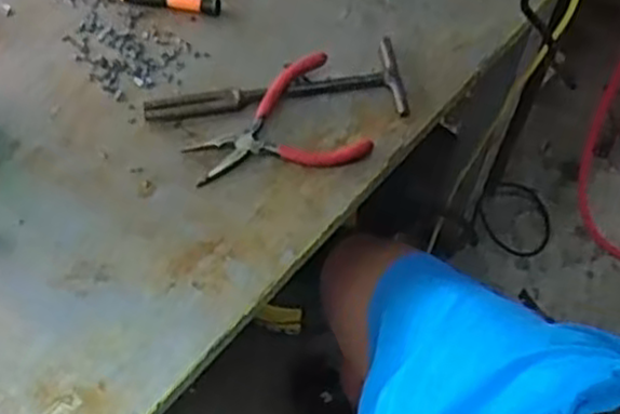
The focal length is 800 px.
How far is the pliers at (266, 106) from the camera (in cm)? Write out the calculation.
Edge pixels: (183, 151), (373, 143)
True size across the line of sight ≈ 16.0 cm
Size in pixels = sqrt((373 - 183)^2 + (151 - 143)^2) = 190 px
Depth = focal length * true size / size in pixels = 800 * 16.0 / 190 = 67.4 cm
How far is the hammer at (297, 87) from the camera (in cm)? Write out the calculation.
Edge pixels: (143, 103), (407, 96)
True size across the line of sight ≈ 22.8 cm
Size in pixels = sqrt((407 - 143)^2 + (103 - 96)^2) = 264 px
Depth = focal length * true size / size in pixels = 800 * 22.8 / 264 = 69.1 cm
